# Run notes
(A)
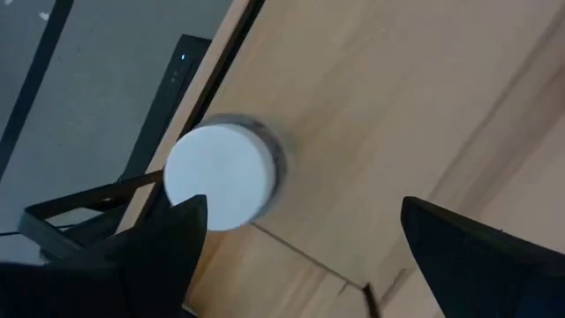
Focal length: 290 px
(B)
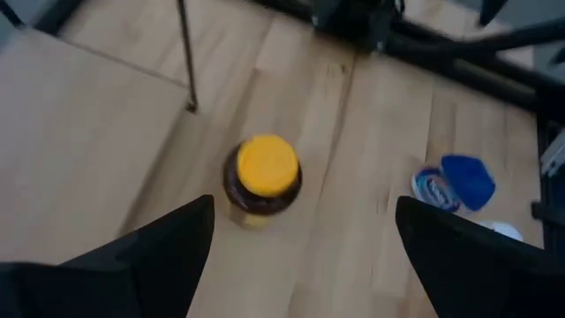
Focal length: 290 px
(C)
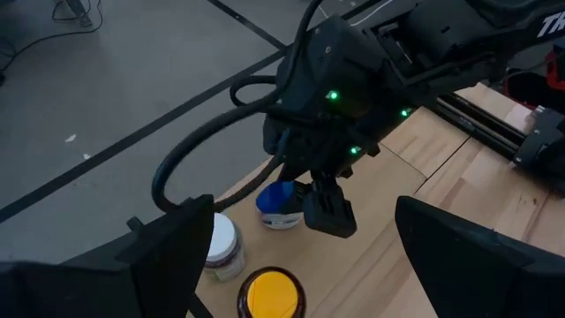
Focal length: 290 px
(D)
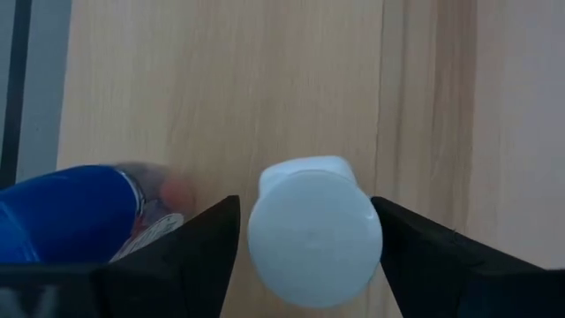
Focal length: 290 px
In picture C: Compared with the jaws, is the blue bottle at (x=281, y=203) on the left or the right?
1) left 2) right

1

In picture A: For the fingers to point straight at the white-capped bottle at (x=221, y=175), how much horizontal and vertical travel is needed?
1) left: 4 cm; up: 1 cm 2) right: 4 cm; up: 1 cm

1

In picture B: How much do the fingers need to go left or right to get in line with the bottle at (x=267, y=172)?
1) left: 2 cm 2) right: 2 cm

1

